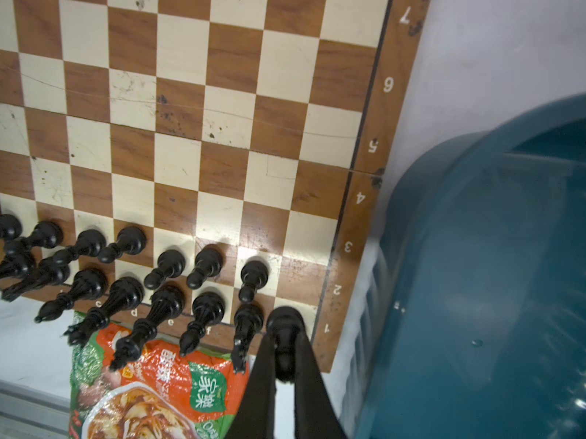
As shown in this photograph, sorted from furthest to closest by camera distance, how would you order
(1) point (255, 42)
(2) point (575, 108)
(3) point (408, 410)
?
(3) point (408, 410) → (1) point (255, 42) → (2) point (575, 108)

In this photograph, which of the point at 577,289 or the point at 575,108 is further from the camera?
the point at 577,289

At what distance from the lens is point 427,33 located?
11.5 centimetres

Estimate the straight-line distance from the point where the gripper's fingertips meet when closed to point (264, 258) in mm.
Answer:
51

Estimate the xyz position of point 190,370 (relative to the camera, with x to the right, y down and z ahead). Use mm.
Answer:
(-70, 97, 170)

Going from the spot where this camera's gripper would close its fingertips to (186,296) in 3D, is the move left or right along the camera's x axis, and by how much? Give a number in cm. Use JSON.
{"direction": "left", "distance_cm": 6.1}

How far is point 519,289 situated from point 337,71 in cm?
15.0

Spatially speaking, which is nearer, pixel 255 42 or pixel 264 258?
pixel 255 42

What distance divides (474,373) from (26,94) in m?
0.303

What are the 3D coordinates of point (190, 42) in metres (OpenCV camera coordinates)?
(-0.048, -0.079, 0.111)

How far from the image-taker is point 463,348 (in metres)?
0.159

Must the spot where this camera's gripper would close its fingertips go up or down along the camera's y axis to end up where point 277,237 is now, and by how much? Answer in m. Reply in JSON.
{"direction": "up", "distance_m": 0.037}

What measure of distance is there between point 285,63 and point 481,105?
9.8cm

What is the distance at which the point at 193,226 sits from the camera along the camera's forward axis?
138 millimetres

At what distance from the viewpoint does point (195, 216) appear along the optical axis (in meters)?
0.136

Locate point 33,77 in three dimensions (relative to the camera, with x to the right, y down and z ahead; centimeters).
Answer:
(-13.8, -7.1, 12.2)

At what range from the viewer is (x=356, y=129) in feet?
0.380

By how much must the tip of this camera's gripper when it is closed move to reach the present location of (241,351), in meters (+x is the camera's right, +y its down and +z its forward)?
(-0.022, 0.016, 0.030)

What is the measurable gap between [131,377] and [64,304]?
8.6 cm

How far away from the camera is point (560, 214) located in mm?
131

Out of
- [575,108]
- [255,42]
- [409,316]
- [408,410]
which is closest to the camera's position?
[575,108]

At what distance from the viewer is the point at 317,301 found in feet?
0.473

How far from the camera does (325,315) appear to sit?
146mm

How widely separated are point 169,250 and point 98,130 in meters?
0.071

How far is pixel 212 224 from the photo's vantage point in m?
0.136

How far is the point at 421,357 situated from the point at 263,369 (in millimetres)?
133
